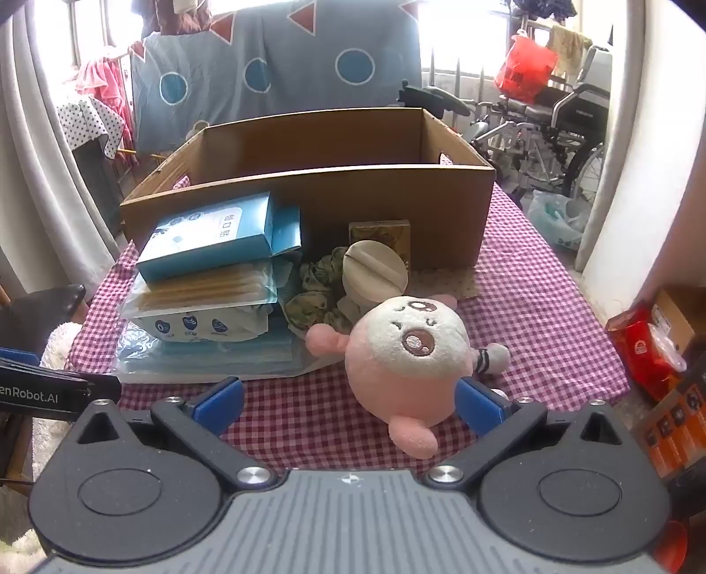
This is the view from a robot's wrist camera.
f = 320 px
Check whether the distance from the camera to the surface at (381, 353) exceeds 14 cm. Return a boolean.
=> True
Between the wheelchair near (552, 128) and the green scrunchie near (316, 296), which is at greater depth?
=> The wheelchair.
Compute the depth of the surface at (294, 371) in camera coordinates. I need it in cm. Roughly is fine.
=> Roughly 24 cm.
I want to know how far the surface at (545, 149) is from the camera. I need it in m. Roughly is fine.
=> Roughly 1.01 m.
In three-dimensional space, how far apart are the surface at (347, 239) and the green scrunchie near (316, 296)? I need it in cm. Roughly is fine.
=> Roughly 8 cm.
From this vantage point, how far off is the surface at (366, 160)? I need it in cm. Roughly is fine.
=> Roughly 51 cm.
